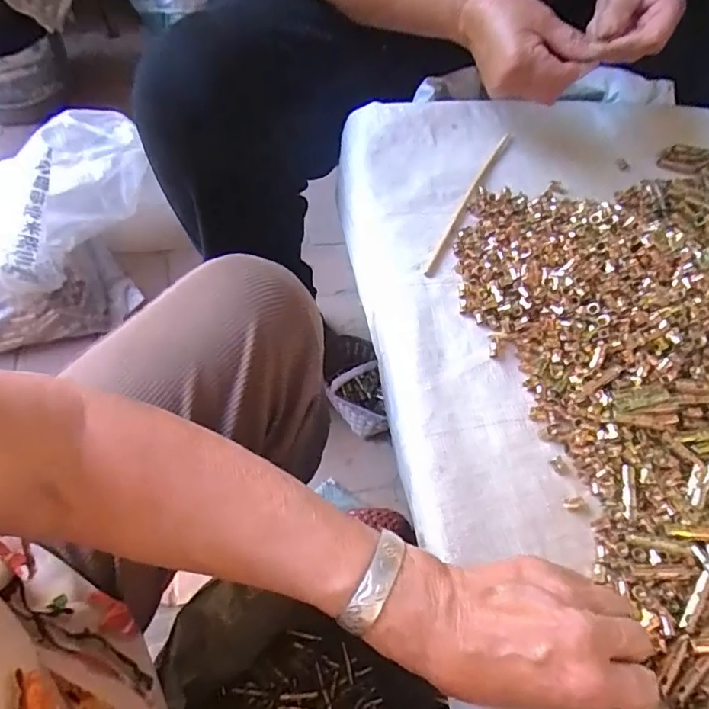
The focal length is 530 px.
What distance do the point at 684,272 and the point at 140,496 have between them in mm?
431

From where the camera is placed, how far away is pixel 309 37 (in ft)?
1.801

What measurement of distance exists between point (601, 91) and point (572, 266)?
36.7 centimetres

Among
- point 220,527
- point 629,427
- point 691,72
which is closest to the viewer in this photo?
point 220,527

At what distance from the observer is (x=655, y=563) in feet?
1.152

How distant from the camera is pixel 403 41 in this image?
57.9 cm

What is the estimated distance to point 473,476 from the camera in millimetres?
373

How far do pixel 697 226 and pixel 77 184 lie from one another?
836mm

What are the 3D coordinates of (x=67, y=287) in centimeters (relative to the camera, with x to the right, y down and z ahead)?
(-44.3, -10.3, 82.3)

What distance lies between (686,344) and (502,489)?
0.185m

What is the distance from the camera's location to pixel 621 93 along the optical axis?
66.7cm

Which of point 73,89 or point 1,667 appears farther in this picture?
point 73,89

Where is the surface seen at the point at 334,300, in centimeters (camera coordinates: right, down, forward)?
(-3.6, -9.6, 95.6)

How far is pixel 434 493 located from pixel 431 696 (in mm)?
358

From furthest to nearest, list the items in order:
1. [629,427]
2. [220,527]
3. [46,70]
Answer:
[46,70] > [629,427] > [220,527]

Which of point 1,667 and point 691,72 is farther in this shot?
point 691,72

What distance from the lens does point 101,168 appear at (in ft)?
2.661

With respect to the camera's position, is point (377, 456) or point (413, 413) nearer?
point (413, 413)

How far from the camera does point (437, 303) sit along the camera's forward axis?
442 millimetres

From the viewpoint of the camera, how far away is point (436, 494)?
1.204 ft

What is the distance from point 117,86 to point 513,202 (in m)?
0.861

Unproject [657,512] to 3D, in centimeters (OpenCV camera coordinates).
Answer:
(21.1, 11.0, 37.1)

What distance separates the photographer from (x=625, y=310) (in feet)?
1.360
